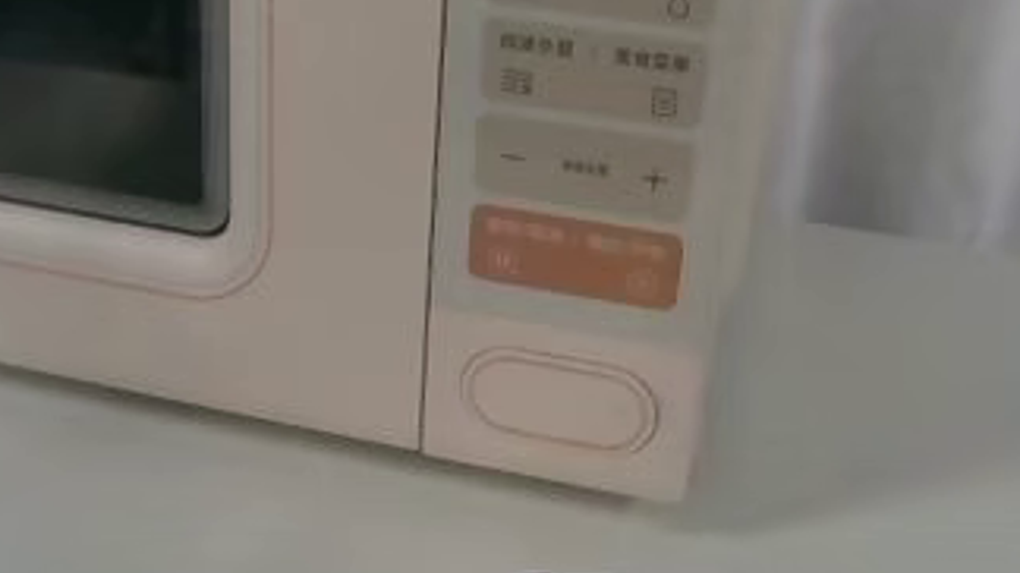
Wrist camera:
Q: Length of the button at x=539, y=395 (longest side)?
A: approximately 2.2 inches
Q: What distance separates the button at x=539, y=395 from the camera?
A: approximately 14.1 inches
